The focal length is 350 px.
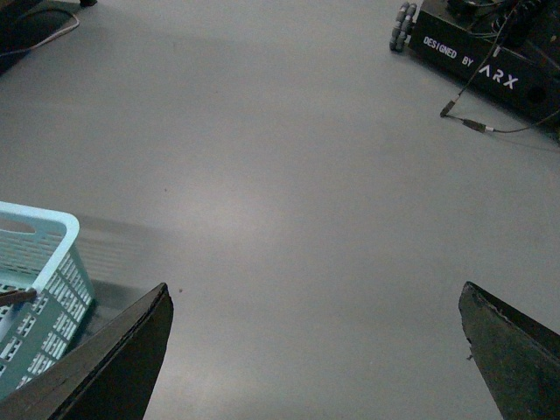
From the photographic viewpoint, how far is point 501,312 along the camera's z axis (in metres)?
0.084

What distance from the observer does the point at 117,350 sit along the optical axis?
0.074 meters

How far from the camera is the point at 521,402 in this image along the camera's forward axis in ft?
0.256

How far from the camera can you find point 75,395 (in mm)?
62

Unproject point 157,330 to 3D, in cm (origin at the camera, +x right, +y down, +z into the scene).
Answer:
(-3.2, 3.0, 9.0)

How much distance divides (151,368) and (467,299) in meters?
0.087

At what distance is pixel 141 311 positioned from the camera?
0.279 ft

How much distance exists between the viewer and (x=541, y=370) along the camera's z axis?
72 mm

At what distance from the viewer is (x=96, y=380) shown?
0.067 m

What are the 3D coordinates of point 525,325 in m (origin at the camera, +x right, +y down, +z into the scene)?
(0.056, 0.026, 0.080)

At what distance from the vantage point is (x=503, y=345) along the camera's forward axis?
82 millimetres

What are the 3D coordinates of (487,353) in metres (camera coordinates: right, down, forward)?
(0.052, 0.035, 0.087)

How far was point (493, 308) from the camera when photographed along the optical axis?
3.37 inches
